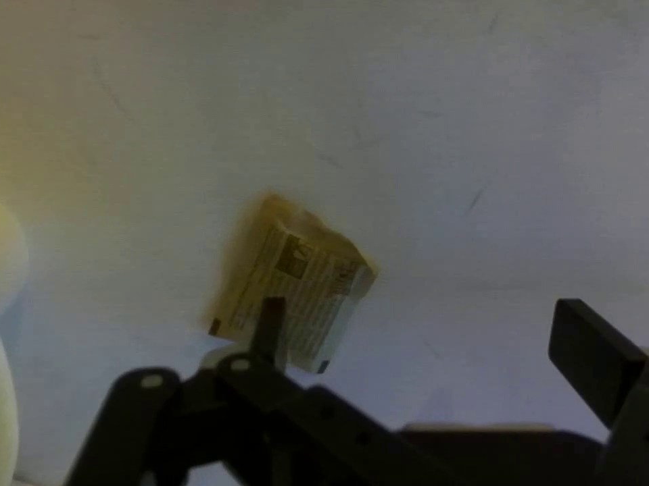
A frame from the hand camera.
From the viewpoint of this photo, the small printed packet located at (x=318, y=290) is 192 mm away.
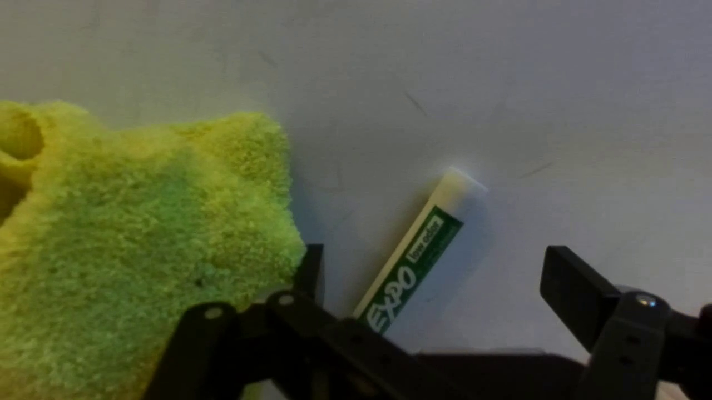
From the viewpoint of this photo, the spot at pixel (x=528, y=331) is 205 mm away.
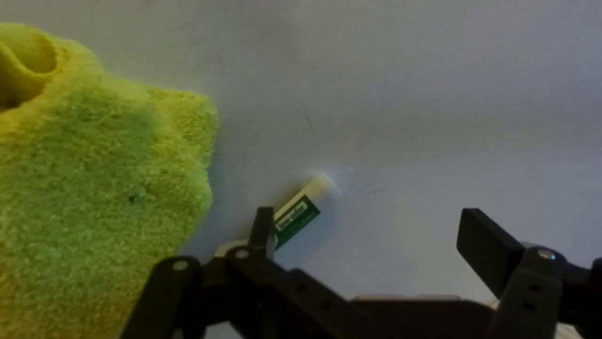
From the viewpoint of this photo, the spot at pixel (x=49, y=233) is 125 mm away.
